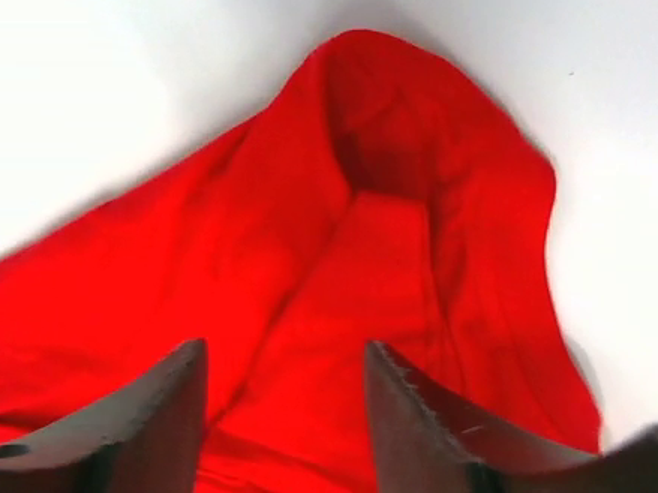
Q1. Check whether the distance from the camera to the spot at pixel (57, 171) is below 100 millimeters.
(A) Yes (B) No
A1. (B) No

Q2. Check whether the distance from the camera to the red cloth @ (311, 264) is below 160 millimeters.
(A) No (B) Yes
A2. (A) No

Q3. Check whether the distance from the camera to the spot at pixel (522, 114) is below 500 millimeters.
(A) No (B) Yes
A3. (B) Yes

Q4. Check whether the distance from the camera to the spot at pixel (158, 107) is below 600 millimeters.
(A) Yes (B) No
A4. (A) Yes

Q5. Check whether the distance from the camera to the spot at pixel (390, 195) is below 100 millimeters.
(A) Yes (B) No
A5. (B) No

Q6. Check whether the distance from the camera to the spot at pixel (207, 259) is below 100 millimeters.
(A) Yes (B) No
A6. (B) No

